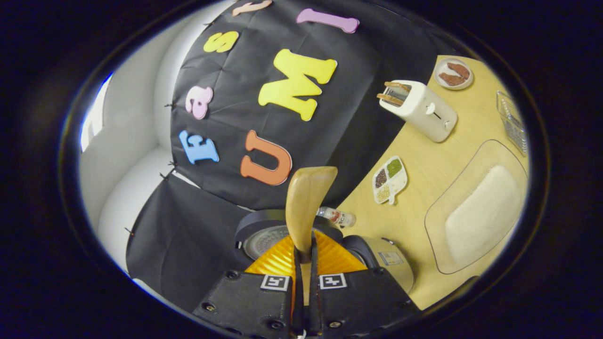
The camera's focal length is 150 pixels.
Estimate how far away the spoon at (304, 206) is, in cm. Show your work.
Physical size ≈ 2.1 cm
Opposite edges: (285, 199), (317, 211)
Size in pixels = sqrt((317 - 285)^2 + (211 - 199)^2) = 34 px
Depth = focal length * physical size / size in pixels = 150 * 2.1 / 34 = 9.3 cm
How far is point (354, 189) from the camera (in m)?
0.753
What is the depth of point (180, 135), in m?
0.748
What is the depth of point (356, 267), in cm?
7.1
